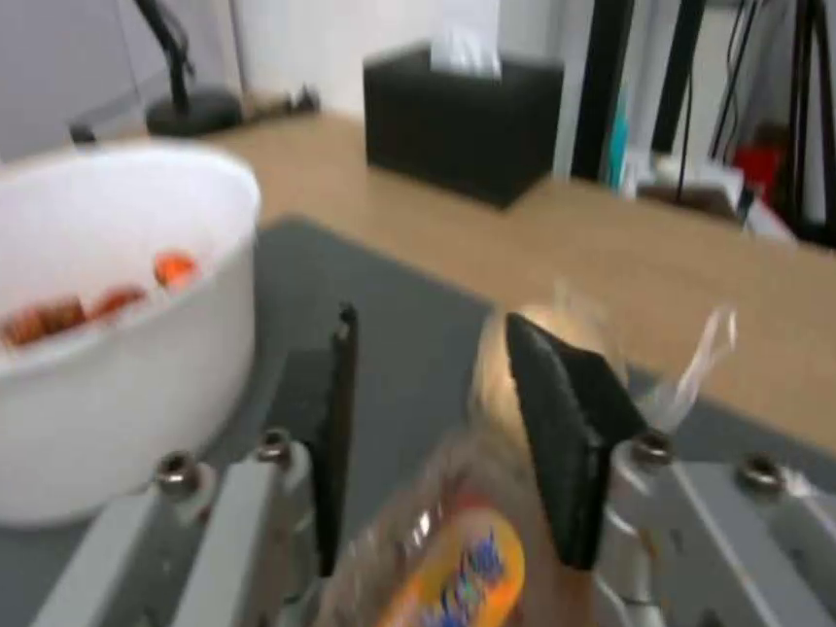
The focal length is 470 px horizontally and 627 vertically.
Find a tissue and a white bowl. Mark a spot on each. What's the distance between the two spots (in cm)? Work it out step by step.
Tissue: pixel (460, 52), depth ≈ 53.2 cm
White bowl: pixel (54, 426), depth ≈ 21.5 cm
Gap in the image plane ≈ 35.8 cm
Depth gap = 53.2 − 21.5 = 31.7 cm
Total distance = √(gap in the image plane² + depth gap²) = √(35.8² + 31.7²) = 47.8 cm
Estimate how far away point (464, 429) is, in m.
0.293
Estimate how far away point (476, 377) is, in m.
0.285
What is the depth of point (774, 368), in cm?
32.1
